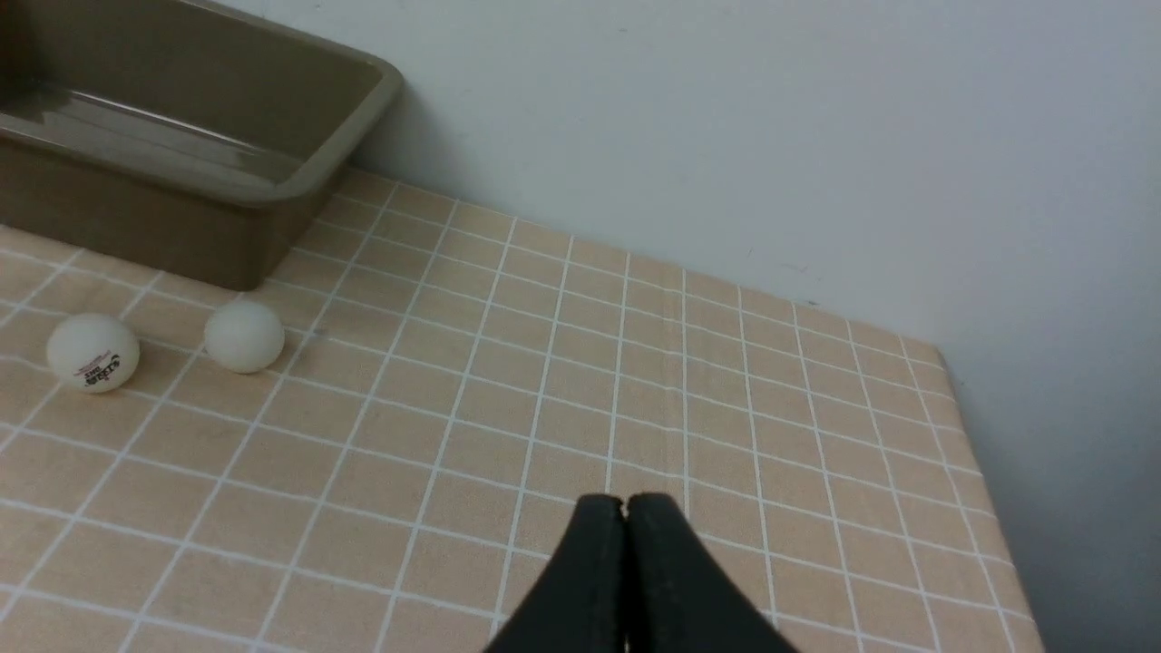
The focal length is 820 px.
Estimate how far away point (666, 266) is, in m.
0.674
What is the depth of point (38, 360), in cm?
42.5
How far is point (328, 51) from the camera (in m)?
0.585
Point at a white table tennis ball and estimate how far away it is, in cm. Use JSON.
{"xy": [94, 350], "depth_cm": 39.8}
